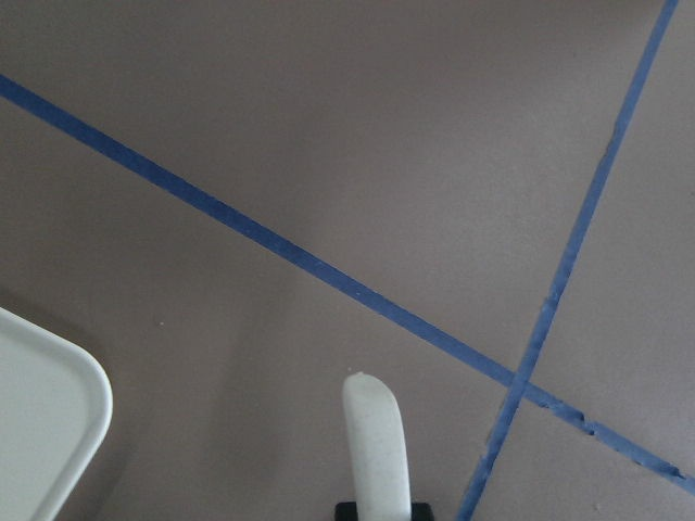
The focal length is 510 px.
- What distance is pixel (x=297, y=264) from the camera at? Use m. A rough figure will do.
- 0.28 meters
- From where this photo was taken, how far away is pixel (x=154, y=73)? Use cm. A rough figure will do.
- 27 centimeters
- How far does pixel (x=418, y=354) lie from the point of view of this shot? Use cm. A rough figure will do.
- 29 centimeters
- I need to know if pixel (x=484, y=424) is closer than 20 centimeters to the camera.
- no
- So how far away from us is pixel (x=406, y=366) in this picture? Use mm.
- 287 millimeters
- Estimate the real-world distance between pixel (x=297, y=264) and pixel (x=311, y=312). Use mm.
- 27 millimeters
